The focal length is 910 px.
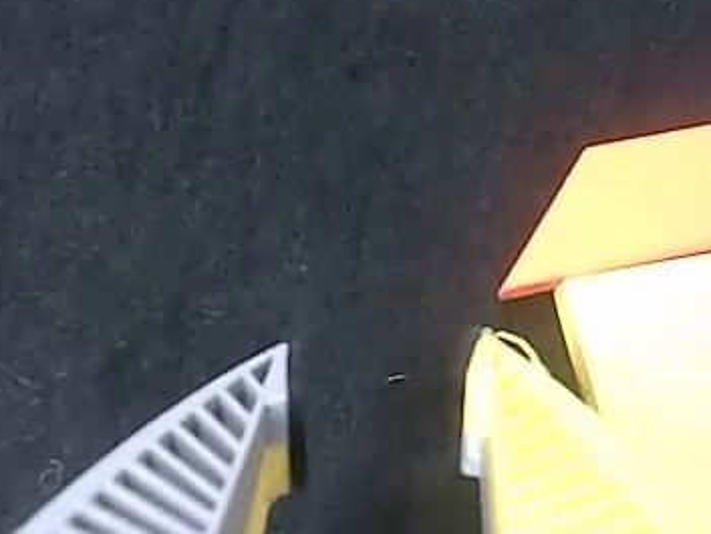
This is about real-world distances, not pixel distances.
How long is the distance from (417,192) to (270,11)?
0.171 ft

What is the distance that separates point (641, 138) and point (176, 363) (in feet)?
0.342

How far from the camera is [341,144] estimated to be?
18.6 centimetres

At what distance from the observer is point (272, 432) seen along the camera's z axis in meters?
0.122

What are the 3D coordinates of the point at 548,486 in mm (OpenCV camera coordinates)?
(22, 25, 107)

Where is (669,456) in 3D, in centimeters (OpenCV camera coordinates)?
(5.5, 3.3, 16.3)

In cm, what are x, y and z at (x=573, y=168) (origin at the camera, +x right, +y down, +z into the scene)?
(4.4, -2.0, 18.6)

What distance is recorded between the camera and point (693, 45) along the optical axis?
196 millimetres

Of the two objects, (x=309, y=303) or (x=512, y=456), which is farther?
(x=309, y=303)

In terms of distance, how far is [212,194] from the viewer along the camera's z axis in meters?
0.181

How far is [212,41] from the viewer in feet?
0.631

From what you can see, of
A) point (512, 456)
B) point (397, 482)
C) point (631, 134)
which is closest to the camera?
point (512, 456)

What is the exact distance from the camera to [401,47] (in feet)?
0.636

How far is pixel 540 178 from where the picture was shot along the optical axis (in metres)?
0.185

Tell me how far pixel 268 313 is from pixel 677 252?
0.080 meters

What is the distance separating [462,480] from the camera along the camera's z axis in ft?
0.543

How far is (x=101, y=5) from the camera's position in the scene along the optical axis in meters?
0.194

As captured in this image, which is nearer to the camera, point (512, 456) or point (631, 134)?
point (512, 456)

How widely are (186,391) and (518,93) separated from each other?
91mm

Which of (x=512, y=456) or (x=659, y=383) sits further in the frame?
(x=659, y=383)

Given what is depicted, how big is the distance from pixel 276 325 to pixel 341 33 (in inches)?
2.59

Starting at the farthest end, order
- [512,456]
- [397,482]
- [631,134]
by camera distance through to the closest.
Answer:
[631,134] → [397,482] → [512,456]
